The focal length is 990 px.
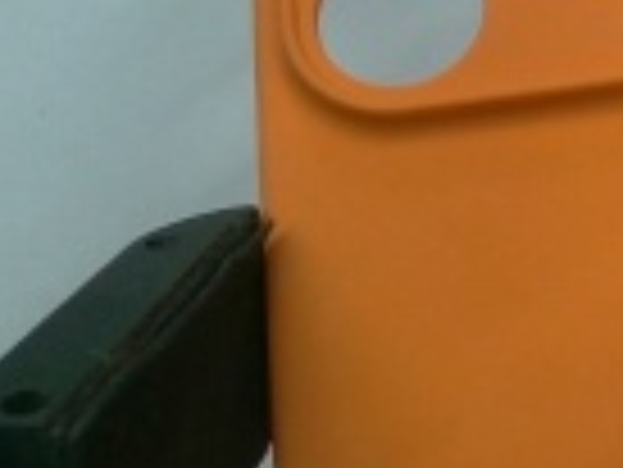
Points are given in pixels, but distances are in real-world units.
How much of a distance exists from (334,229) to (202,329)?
0.61 inches

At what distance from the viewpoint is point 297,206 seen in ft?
0.298

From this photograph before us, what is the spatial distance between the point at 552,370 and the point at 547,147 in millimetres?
19

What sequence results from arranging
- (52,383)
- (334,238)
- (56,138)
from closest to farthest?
(52,383) → (334,238) → (56,138)

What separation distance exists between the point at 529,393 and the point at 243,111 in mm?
101

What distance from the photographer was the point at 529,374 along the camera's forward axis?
81 mm

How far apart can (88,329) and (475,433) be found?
0.102 feet

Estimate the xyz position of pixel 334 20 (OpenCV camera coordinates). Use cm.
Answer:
(0.4, -3.7, 17.6)

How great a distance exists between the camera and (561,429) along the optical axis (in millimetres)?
80

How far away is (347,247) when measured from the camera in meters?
0.089

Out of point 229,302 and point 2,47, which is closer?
point 229,302

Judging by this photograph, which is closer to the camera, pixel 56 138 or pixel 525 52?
pixel 525 52

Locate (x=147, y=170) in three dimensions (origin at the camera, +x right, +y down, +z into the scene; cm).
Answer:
(-2.5, -1.0, 17.1)

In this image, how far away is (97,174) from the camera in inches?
6.79

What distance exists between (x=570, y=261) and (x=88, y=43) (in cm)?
12.4

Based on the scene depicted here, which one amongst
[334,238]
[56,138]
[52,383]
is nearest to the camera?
[52,383]

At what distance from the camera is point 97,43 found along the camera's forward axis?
0.184 meters

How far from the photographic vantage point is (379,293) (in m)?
0.087

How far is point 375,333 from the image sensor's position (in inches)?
3.40

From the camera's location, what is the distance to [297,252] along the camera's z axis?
9.0cm

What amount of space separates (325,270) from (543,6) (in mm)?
31

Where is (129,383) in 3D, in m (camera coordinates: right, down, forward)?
(-0.011, 0.010, 0.070)
